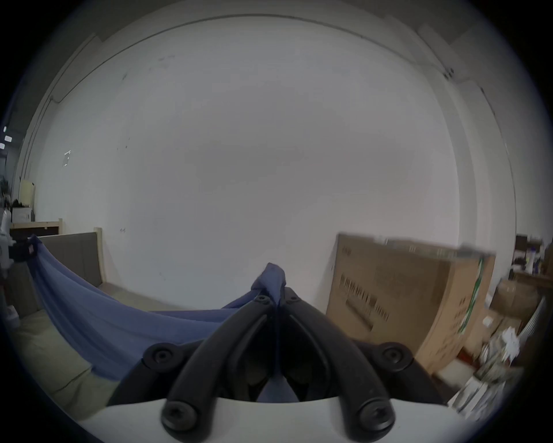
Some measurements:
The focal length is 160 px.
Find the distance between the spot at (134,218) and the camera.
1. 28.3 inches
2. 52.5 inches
1.

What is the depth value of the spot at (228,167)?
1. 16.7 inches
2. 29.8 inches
2.

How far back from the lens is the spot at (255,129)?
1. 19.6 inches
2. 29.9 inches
2.

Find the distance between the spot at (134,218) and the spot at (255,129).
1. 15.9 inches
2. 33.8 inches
2.

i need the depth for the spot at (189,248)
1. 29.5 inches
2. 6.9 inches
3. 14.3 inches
1.

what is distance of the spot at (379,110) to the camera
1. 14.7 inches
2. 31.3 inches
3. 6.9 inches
2.

